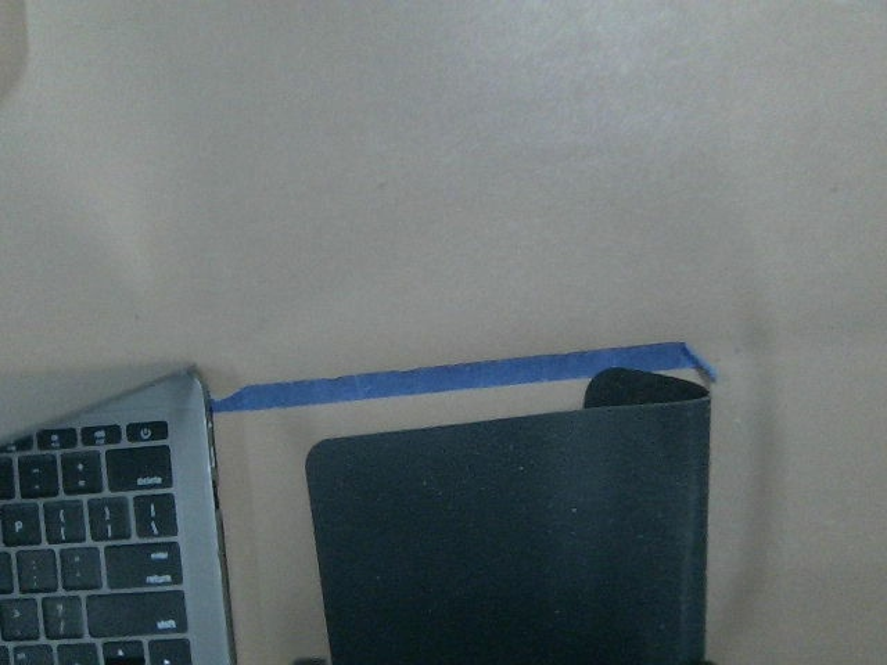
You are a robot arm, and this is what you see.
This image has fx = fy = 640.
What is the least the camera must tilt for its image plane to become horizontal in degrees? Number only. 7
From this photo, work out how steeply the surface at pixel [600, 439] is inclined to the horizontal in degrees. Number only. 24
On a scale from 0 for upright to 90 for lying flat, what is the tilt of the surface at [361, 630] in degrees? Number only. 86
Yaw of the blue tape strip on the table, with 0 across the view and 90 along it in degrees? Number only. 5
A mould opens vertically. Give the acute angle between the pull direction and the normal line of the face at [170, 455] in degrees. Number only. 1
